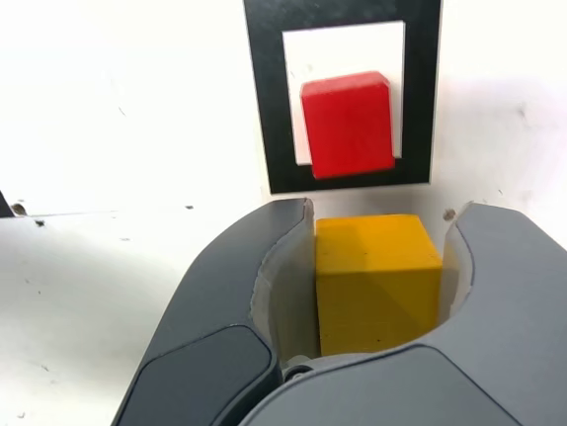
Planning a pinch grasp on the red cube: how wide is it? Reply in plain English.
The red cube: about 0.038 m.

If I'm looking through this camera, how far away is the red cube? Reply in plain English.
Looks like 0.174 m.

